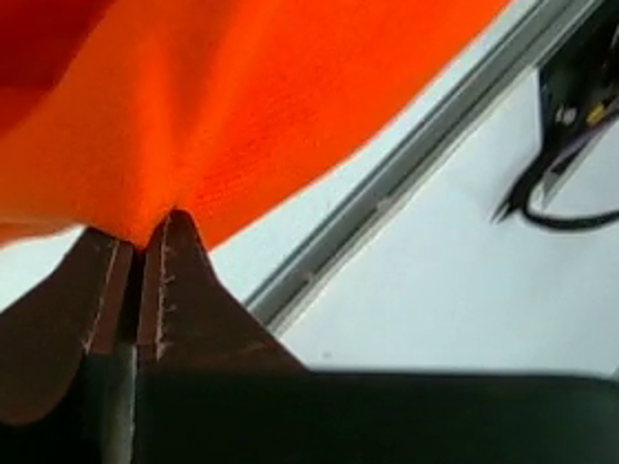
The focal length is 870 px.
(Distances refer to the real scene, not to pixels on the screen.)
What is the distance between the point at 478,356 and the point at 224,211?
0.550m

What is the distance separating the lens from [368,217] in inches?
19.00

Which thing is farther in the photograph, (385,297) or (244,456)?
(385,297)

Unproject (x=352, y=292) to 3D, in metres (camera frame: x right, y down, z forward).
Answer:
(0.022, 0.032, 0.495)

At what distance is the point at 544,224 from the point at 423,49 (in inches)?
18.60

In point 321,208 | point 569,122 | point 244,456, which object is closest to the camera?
point 244,456

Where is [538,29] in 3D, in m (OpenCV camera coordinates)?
(0.139, -0.124, 0.544)

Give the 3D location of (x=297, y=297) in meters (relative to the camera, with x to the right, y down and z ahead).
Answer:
(-0.007, 0.033, 0.462)

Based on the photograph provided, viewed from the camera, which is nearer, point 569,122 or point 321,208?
point 321,208

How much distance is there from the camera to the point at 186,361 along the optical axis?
3.27 inches

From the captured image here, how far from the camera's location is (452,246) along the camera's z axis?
56.8 centimetres

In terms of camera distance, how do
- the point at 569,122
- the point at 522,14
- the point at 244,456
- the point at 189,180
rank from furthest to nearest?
the point at 569,122 → the point at 522,14 → the point at 189,180 → the point at 244,456

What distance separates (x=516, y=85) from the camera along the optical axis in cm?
53.8

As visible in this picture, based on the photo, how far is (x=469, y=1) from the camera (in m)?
0.183

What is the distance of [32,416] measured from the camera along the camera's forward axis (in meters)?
0.060

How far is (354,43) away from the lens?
0.166m

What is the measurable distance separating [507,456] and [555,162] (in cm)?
60.5

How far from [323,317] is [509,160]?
0.178 metres

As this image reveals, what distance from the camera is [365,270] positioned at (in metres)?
0.495

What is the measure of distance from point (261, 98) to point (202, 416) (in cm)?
12.3

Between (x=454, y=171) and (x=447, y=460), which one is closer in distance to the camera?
(x=447, y=460)

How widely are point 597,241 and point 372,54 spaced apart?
0.650 metres

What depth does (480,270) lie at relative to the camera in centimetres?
61.6
